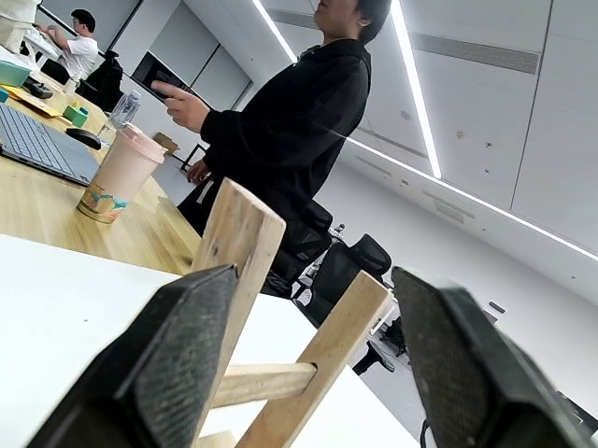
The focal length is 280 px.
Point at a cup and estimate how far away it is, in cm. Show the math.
Location: (116, 177)
Edge pixels: (87, 215), (147, 136)
Apparent size = sqrt((147 - 87)**2 + (215 - 136)**2) = 99 px
True size ~ 19.0 cm
Distance = focal length * true size / apparent size = 280 * 19.0 / 99 = 53.7 cm
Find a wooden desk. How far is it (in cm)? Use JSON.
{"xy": [55, 200], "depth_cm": 51.6}
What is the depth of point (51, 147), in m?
0.670
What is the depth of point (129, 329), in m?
0.059
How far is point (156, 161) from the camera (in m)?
0.563
